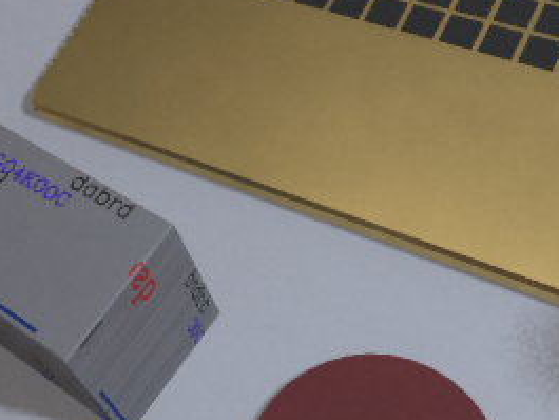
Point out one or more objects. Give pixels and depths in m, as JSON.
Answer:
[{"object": "box", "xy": [43, 262], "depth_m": 0.447}]

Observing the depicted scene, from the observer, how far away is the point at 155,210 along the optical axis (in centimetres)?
54.7

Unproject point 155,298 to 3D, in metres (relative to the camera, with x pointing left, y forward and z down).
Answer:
(0.049, 0.459, 0.035)

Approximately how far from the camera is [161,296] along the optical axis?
463mm

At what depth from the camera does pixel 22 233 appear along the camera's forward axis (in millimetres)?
456

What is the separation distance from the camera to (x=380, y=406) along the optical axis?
18.79 inches

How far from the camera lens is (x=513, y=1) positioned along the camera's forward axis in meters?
0.553

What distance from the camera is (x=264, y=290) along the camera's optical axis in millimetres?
516

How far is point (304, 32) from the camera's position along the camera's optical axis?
1.863ft

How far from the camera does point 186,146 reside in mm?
547
